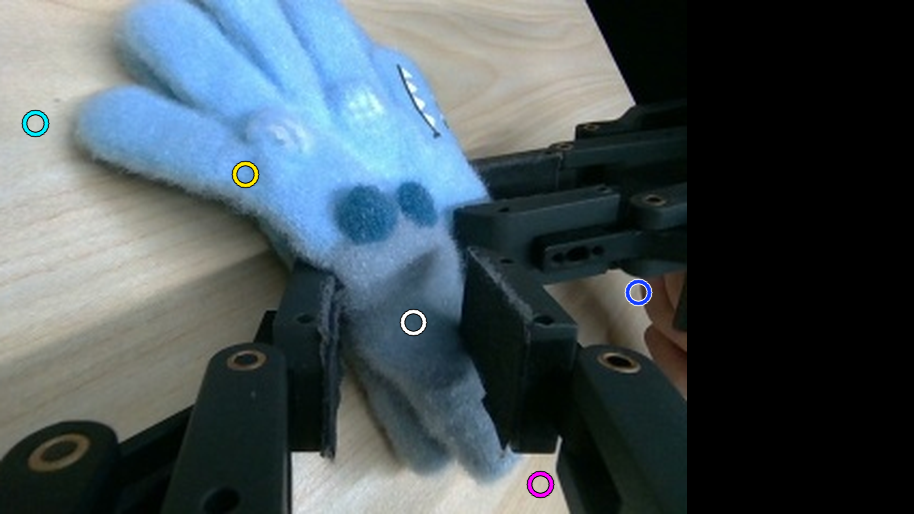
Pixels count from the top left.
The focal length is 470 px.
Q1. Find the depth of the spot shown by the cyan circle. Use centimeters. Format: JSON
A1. {"result_cm": 8.8}

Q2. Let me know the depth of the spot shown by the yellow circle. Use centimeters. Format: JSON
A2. {"result_cm": 8.0}

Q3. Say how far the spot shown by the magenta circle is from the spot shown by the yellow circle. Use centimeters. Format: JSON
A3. {"result_cm": 13.1}

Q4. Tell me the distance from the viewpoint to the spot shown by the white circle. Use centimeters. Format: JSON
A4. {"result_cm": 9.2}

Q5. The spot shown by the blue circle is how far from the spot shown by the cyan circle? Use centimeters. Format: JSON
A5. {"result_cm": 26.3}

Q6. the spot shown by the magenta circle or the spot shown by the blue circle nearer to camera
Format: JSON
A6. {"result": "spot shown by the magenta circle"}

